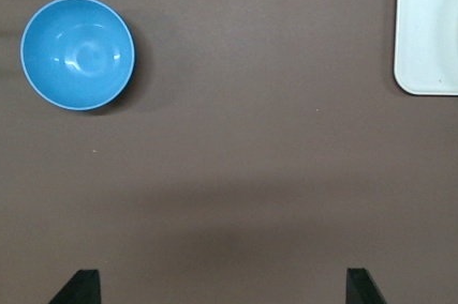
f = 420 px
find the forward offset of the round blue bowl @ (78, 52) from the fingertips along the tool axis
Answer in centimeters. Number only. 37.9
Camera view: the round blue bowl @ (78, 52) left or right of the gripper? left
